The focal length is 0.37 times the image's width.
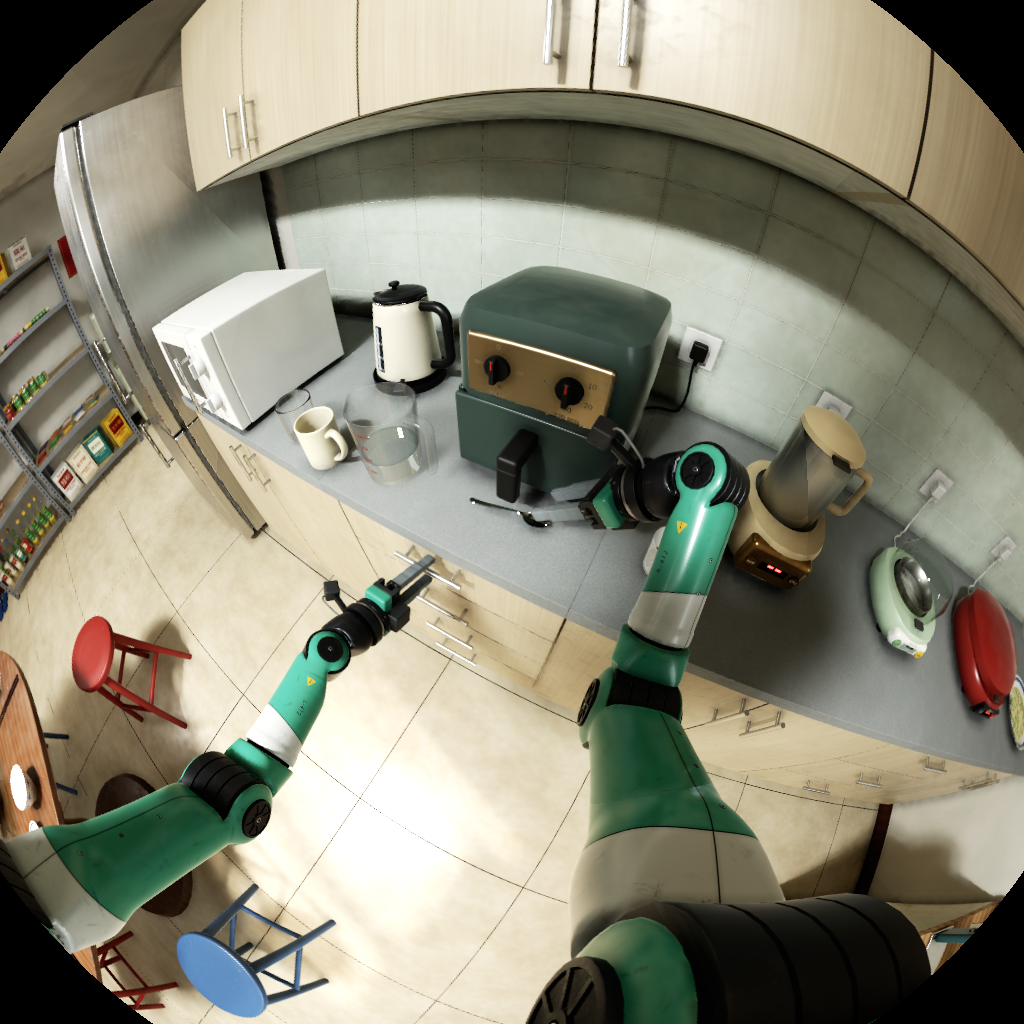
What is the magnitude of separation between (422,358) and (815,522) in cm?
83.9

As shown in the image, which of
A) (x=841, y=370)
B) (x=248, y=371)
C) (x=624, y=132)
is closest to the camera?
(x=624, y=132)

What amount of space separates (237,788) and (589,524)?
1.944ft

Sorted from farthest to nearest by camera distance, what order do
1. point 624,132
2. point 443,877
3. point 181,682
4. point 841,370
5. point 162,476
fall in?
point 162,476 → point 181,682 → point 443,877 → point 841,370 → point 624,132

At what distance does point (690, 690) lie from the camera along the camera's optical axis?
574 millimetres

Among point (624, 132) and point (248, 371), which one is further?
point (248, 371)

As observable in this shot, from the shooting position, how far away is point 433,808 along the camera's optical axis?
0.92 meters

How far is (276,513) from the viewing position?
1159 mm

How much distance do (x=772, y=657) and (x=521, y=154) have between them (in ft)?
3.44

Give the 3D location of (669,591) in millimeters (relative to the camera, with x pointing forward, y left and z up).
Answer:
(309, -139, -70)

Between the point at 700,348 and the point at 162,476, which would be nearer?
the point at 700,348

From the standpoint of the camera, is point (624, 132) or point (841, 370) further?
point (841, 370)

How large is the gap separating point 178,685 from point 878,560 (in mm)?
2309

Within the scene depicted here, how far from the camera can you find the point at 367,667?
3.924 ft

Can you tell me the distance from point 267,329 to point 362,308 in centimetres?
49.9

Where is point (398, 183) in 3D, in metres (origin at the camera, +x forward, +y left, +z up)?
(0.679, 0.292, 0.846)

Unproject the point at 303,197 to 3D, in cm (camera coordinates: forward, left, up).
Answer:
(78.5, 67.7, 102.1)

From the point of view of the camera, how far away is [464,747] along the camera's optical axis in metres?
1.05

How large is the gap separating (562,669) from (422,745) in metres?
0.63

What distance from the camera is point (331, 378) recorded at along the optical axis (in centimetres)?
85.1

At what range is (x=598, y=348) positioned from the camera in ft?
1.28

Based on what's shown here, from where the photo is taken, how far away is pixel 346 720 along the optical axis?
42.14 inches

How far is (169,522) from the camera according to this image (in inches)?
59.40
